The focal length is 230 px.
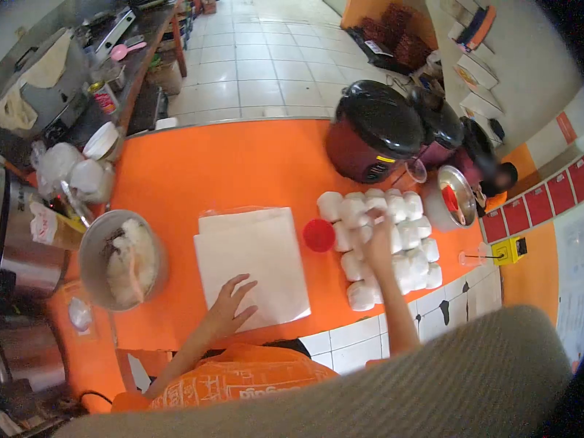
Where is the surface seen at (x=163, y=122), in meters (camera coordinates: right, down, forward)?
(-0.440, -0.338, 0.634)

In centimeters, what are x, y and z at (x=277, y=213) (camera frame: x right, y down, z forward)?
(-4.0, -1.4, 61.0)

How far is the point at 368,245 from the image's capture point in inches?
17.41

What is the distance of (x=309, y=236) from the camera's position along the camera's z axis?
0.57 meters

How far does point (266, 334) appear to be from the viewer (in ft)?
1.65

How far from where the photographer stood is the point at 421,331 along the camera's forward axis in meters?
1.47

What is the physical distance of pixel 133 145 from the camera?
54.7cm

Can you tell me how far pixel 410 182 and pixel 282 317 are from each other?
1.984ft

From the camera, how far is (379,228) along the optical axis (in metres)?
0.44

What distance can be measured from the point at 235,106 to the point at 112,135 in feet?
4.82

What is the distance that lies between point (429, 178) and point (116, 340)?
113.2 centimetres

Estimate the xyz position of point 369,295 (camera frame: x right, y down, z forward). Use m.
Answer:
(0.210, 0.202, 0.553)

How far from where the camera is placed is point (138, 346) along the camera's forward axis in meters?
0.42

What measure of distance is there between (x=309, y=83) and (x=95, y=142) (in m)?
1.93

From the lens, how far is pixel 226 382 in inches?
8.59

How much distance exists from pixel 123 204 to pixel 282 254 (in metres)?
0.50

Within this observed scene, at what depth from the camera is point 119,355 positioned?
0.41 m

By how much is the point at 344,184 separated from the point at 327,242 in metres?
0.23
